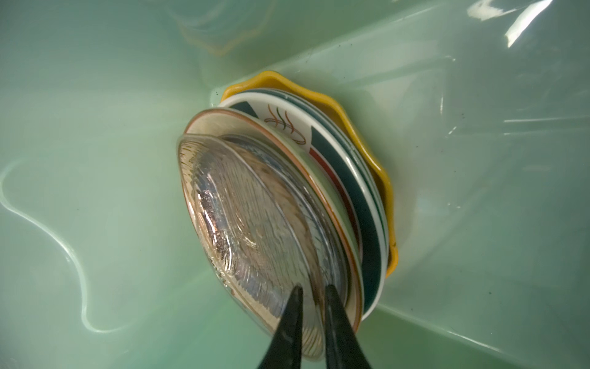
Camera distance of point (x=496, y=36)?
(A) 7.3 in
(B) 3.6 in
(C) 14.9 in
B
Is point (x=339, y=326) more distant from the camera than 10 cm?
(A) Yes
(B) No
B
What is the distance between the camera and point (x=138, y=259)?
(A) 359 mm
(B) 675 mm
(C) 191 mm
C
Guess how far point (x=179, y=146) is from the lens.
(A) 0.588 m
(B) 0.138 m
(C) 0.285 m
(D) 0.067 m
B
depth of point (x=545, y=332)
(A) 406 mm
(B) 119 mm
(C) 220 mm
B
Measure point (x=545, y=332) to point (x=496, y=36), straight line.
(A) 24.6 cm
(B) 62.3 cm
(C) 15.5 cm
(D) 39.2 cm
C
